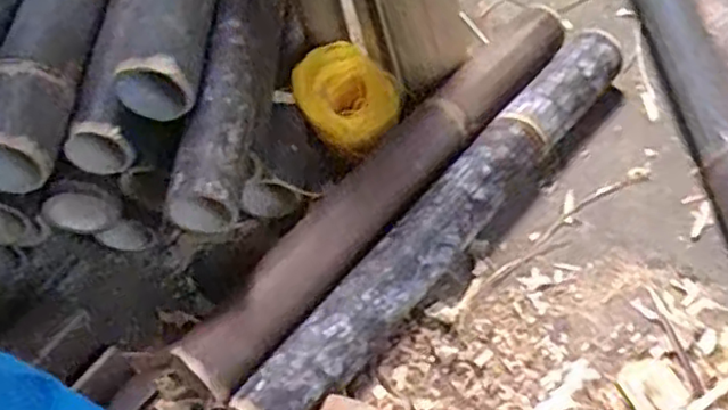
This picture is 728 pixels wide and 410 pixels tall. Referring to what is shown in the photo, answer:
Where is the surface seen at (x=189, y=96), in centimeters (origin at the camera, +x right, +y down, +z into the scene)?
(-15.1, -9.4, 70.3)

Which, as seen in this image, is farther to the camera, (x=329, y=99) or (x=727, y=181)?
(x=329, y=99)

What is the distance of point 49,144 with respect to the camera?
69.6cm

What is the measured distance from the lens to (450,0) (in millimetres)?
852

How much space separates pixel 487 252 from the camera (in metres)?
0.81

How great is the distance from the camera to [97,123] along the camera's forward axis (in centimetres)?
69.5

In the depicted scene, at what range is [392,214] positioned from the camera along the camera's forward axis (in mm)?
803

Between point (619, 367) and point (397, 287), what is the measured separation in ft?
0.74

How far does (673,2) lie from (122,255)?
728 millimetres

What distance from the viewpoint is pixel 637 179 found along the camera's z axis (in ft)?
2.79

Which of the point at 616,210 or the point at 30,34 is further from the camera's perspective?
the point at 616,210

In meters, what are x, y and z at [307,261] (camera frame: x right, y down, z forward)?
(-0.053, 0.055, 0.749)

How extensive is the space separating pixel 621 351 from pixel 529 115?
0.880 feet

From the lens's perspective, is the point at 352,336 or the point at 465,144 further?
the point at 465,144

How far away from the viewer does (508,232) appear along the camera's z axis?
0.82 meters

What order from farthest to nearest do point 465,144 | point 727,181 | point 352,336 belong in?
1. point 465,144
2. point 727,181
3. point 352,336

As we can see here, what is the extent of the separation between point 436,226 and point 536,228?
0.13 m

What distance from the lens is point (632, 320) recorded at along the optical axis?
0.75 m

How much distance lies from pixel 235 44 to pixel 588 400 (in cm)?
47.2

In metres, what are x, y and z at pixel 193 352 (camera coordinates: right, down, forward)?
(-0.150, 0.131, 0.699)

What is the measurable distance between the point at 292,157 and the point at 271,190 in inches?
1.60

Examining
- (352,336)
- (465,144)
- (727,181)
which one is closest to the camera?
(352,336)

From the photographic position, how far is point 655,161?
86.4 cm
